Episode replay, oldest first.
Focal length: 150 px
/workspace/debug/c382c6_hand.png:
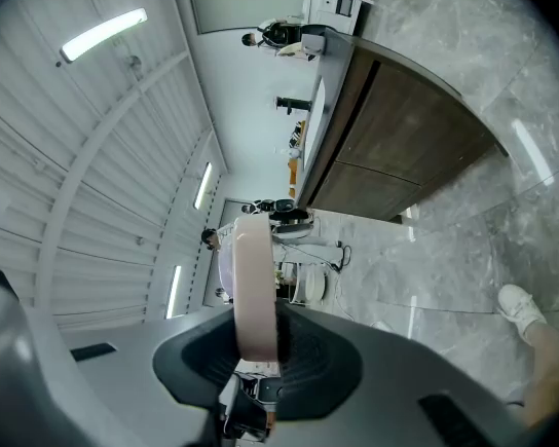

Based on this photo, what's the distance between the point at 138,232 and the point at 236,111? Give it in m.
The Euclidean distance from the point at 138,232 to the point at 236,111 measures 3.31 m.
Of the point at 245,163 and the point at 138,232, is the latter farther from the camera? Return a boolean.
false
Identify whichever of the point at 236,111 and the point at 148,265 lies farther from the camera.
Between the point at 236,111 and the point at 148,265, the object deeper in the scene is the point at 236,111.
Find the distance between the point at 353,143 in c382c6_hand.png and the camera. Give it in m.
The camera sees the point at 353,143 in c382c6_hand.png at a depth of 0.49 m.
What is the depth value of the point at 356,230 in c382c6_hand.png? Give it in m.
The estimated depth of the point at 356,230 in c382c6_hand.png from the camera is 1.59 m.
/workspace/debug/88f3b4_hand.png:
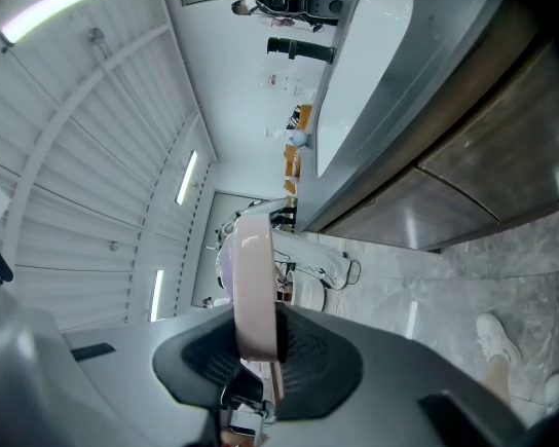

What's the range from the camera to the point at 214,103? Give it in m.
Seen from the camera, the point at 214,103 lies at a depth of 2.73 m.
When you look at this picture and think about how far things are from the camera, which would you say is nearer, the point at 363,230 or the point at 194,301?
Of the point at 363,230 and the point at 194,301, the shallower in depth is the point at 363,230.
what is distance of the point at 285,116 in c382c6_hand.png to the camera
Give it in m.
The picture puts the point at 285,116 in c382c6_hand.png at a depth of 3.22 m.
